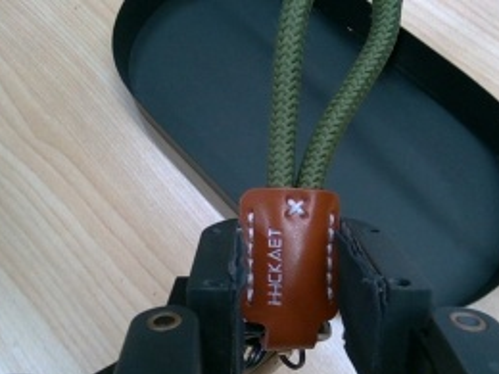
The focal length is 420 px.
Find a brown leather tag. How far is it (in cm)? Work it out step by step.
Position in the image: (286, 215)
Edge pixels: (289, 188), (289, 348)
Apparent size = 348 - 188 = 160 px
Real size ≈ 3.6 cm
Distance = focal length * real size / apparent size = 420 * 3.6 / 160 = 9.4 cm
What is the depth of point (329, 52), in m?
0.292
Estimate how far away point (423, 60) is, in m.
0.262
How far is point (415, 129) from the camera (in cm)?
26.8
